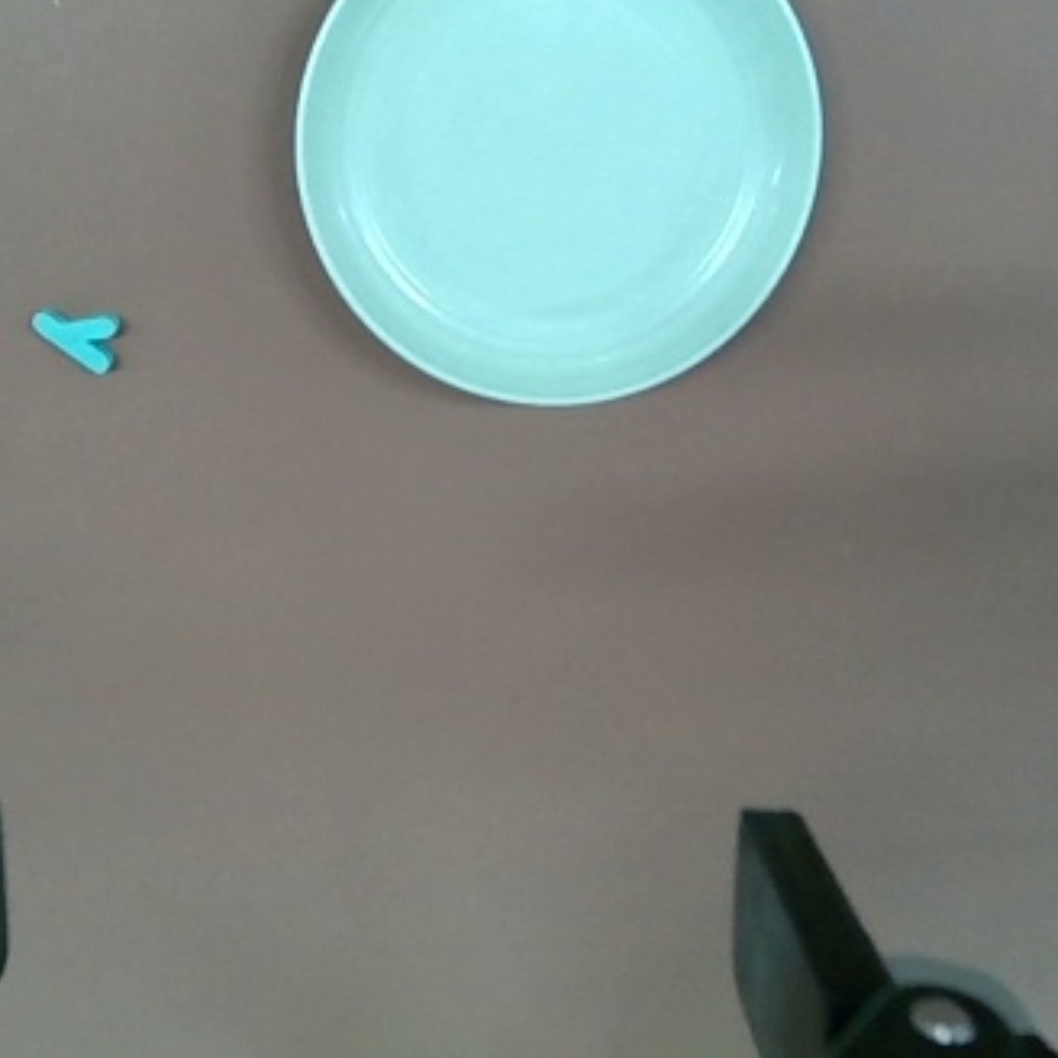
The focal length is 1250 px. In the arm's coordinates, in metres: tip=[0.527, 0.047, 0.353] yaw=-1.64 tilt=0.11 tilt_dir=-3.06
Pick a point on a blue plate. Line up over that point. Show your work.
Blue plate: at (559, 104)
Going straight down, the gripper lands at: (411, 339)
Error right in the image ≈ 0.060 m
Error up in the image ≈ 0.089 m
Image right, in the arm's axes = (cos(yaw), sin(yaw)) = (cos(-1.64), sin(-1.64)) = (-0.069, -0.998)
Image up, in the arm's axes = (-sin(yaw), cos(yaw)) = (0.998, -0.069)
Move = error right × image right + error up × image up = 0.060 × (-0.069, -0.998) + 0.089 × (0.998, -0.069) = (0.085, -0.066) m
Goal = tip + move = (0.527, 0.047) + (0.085, -0.066) = (0.612, -0.019) m
Length of the move = √(0.085² + (-0.066)²) = 0.108 m
Lined up before moving (within 0.02 m)? 0.108 ≥ 0.02, so no
